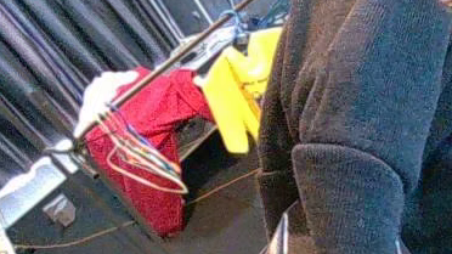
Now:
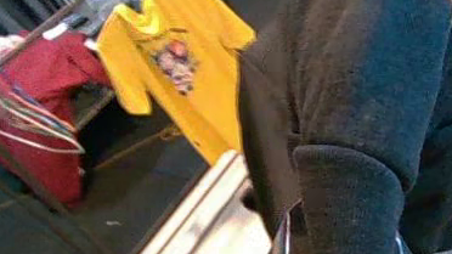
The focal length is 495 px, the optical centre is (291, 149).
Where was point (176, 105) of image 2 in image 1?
hidden
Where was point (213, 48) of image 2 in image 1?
hidden
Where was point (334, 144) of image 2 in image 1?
on the gripper
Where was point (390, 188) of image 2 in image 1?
on the gripper
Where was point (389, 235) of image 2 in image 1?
on the gripper
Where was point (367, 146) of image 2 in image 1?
on the gripper
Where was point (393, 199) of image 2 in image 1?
on the gripper
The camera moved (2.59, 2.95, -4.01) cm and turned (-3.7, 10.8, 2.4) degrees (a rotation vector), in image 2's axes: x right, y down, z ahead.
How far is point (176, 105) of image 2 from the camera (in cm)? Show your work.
Same point in image 1: hidden, so can't triangulate
Estimated depth ≈ 143.0 cm
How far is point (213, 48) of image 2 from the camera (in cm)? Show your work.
Same point in image 1: hidden, so can't triangulate
Estimated depth ≈ 130.2 cm
